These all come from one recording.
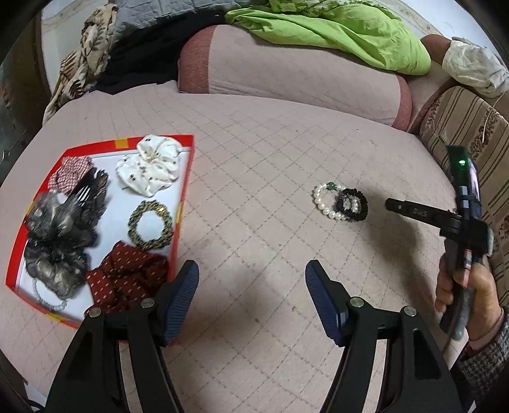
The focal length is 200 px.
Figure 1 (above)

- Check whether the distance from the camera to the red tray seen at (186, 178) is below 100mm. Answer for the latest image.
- no
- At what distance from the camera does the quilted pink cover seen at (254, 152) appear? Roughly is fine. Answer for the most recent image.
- 296mm
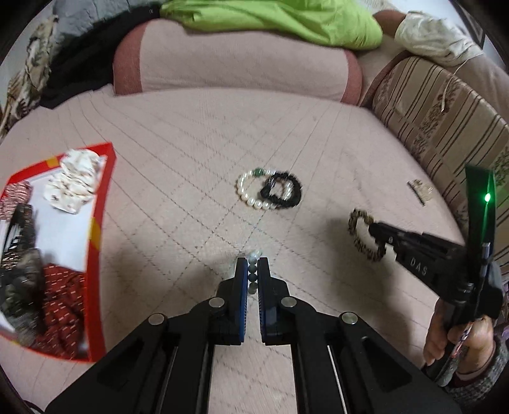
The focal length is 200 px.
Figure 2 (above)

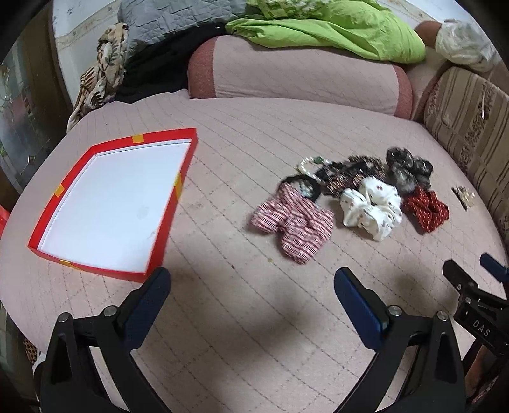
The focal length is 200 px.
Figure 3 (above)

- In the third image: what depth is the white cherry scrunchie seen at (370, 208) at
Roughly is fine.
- 184mm
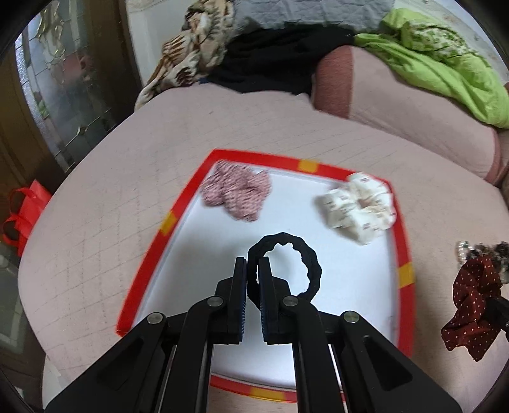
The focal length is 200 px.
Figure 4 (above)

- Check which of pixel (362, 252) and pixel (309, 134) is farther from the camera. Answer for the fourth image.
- pixel (309, 134)
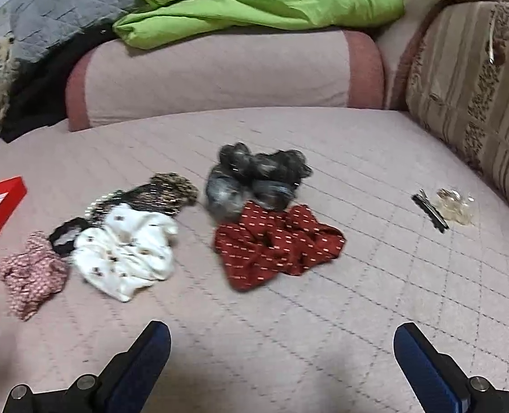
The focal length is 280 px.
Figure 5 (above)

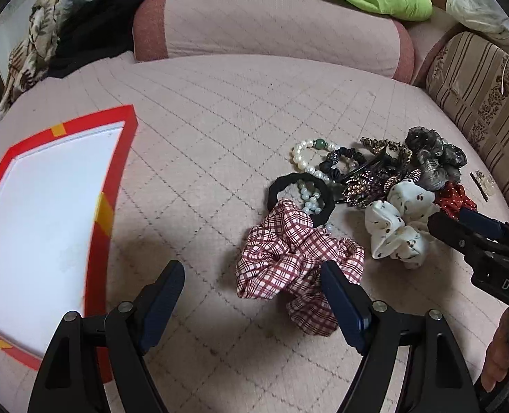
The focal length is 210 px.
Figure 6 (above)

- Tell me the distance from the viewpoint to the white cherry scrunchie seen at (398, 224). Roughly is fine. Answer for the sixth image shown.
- 131mm
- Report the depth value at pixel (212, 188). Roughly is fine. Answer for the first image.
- 244mm
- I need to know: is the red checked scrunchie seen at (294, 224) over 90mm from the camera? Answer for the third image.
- yes
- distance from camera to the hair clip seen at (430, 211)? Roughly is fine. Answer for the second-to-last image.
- 279mm
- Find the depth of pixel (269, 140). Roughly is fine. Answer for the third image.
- 334mm
